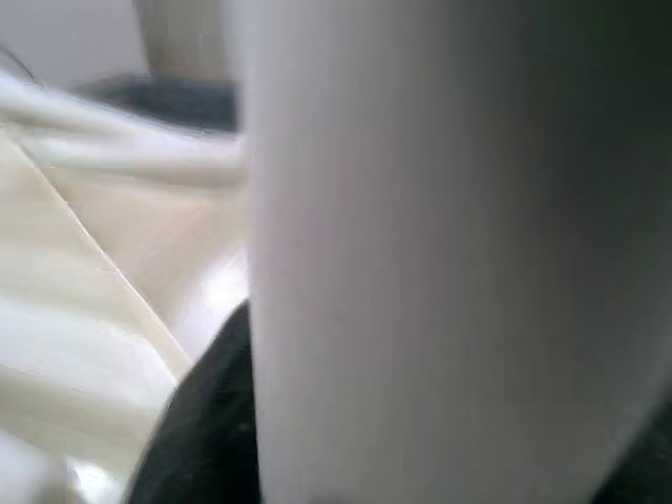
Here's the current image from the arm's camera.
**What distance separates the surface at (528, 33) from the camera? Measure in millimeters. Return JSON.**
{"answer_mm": 40}

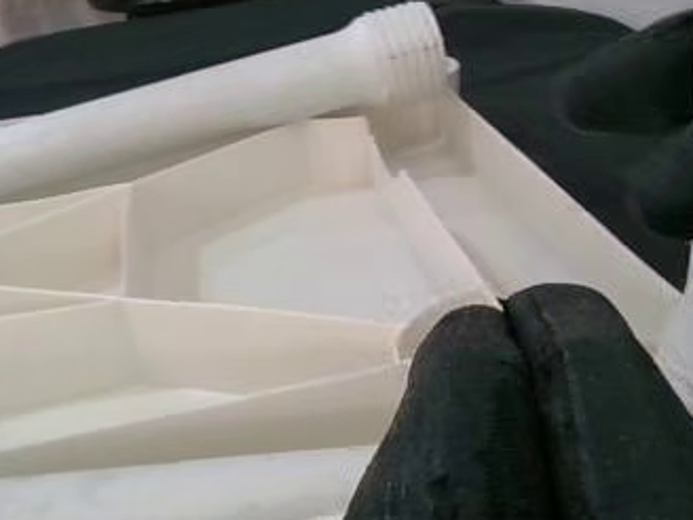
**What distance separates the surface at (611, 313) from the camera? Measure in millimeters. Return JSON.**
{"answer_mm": 83}

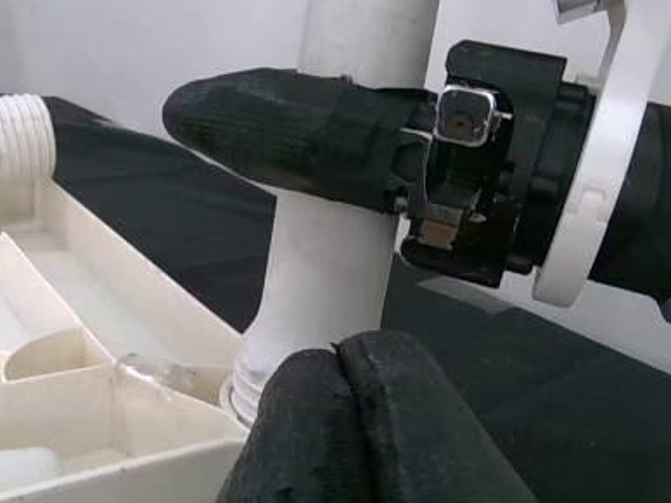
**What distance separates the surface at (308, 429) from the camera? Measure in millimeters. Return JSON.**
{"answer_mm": 71}

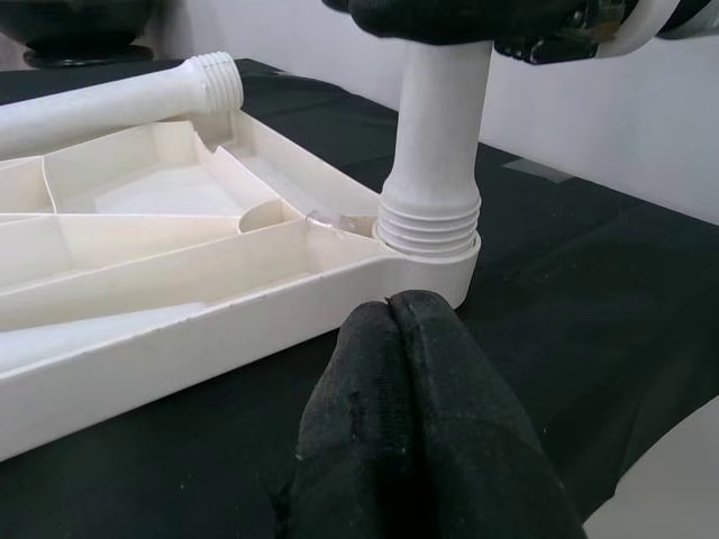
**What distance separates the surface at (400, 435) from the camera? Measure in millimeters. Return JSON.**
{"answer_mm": 61}

